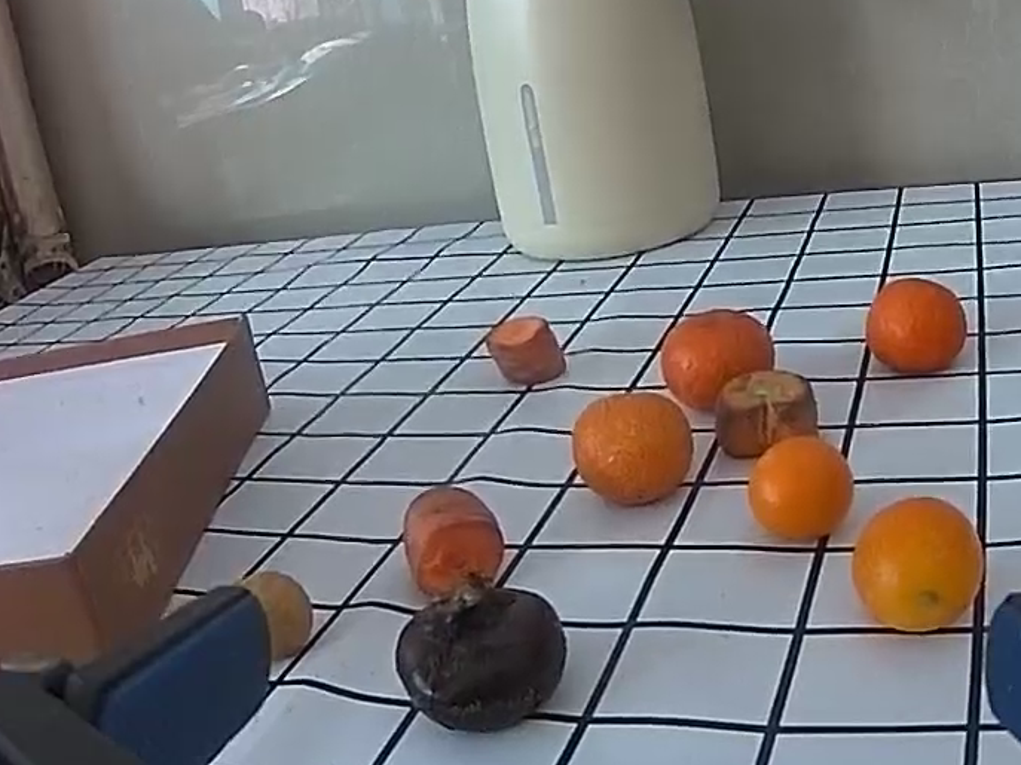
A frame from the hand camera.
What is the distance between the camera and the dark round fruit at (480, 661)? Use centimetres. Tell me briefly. In camera coordinates, the dark round fruit at (480, 661) has a depth of 26.1cm.
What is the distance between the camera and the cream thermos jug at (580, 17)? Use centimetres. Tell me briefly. In camera coordinates, the cream thermos jug at (580, 17) has a depth of 58.4cm.
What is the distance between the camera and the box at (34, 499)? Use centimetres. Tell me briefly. In camera coordinates, the box at (34, 499) has a depth of 43.1cm.
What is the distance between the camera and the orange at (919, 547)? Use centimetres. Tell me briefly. In camera coordinates, the orange at (919, 547) has a depth of 26.7cm.
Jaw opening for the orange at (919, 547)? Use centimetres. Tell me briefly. The real width of the orange at (919, 547) is roughly 3.3cm.
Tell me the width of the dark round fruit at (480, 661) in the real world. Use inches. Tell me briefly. To fit around the dark round fruit at (480, 661), the fingers should spread 1.7in.
